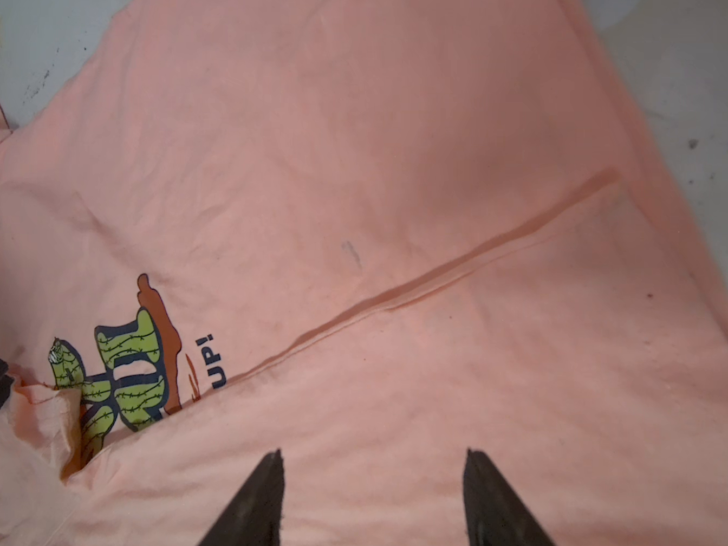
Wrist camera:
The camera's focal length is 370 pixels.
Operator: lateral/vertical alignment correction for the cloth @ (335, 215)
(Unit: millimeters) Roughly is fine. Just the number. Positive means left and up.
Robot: [17, 25]
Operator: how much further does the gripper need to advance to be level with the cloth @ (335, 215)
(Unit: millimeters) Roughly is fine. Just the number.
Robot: 109
